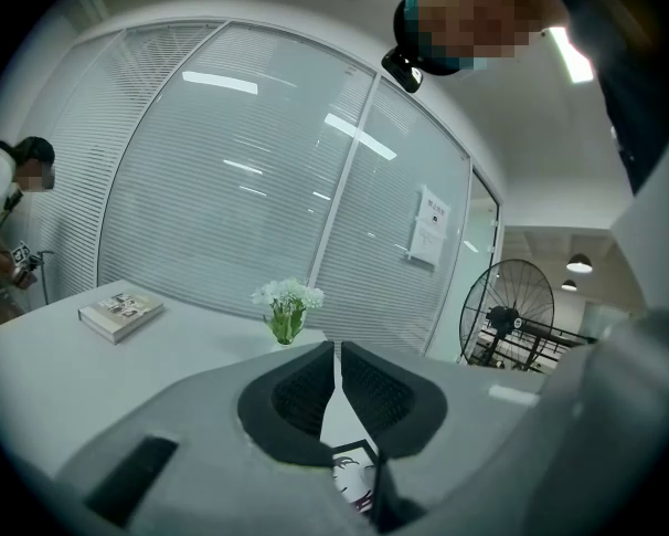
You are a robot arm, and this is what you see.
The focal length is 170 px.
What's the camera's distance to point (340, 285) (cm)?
82.9 cm

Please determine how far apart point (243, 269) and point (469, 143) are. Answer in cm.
211.1 cm

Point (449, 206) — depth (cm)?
104.5 cm

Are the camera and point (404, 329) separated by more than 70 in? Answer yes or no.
no

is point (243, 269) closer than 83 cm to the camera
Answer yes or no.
yes

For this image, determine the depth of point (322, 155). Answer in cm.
68.7 cm

